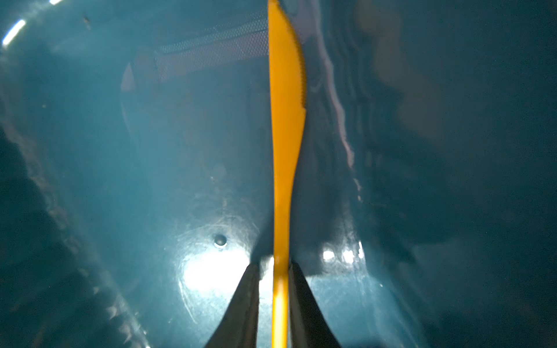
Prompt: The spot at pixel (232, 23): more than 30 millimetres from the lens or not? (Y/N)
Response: Y.

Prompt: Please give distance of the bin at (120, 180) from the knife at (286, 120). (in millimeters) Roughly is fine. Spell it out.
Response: Eighty millimetres.

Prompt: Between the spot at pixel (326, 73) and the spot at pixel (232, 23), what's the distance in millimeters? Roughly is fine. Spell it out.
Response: Thirty-nine millimetres.

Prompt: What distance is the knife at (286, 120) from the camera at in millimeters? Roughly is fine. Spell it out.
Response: Seventy-eight millimetres.

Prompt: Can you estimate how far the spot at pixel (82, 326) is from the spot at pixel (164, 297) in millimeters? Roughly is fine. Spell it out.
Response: Thirty-five millimetres.

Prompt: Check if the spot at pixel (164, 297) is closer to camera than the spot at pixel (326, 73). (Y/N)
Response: N.

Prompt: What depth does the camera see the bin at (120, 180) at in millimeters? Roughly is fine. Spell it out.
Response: Eighty-nine millimetres.

